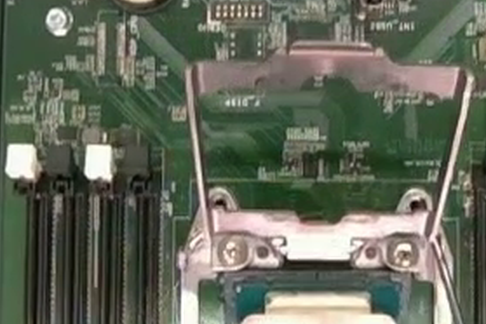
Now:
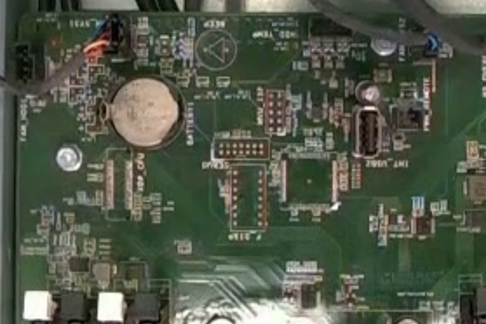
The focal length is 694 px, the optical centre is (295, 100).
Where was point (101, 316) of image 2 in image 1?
[89, 172]
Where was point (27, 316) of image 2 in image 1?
[9, 173]
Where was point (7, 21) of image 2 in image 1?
out of view
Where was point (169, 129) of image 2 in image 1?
out of view
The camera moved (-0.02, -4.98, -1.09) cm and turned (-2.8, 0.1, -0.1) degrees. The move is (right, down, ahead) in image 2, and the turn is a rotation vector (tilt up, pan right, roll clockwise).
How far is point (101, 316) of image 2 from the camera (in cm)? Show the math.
Match in image 1: (89, 172)
Lens distortion: small
Corrected for the turn = (89, 172) rotated by (2.8, -0.1, 0.1) degrees = (88, 138)
Parallax in y = 138 - 316 = -178 px
Pixels from centre = 138 - 100 = 38 px
Depth = (focal length * move down - pixels from centre * move ahead) / parallax = (694 * (-4.98) - 38 * (-1.09)) / (-178) = (-3456.12 - (-41.42)) / (-178) = -3414.7 / (-178) = 19.2 cm
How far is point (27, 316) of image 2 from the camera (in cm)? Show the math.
Match in image 1: (9, 173)
Lens distortion: small
Corrected for the turn = (9, 173) rotated by (2.8, -0.1, 0.1) degrees = (9, 138)
Parallax in y = 138 - 316 = -178 px
Pixels from centre = 138 - 100 = 38 px
Depth = (focal length * move down - pixels from centre * move ahead) / parallax = (694 * (-4.98) - 38 * (-1.09)) / (-178) = (-3456.12 - (-41.42)) / (-178) = -3414.7 / (-178) = 19.2 cm
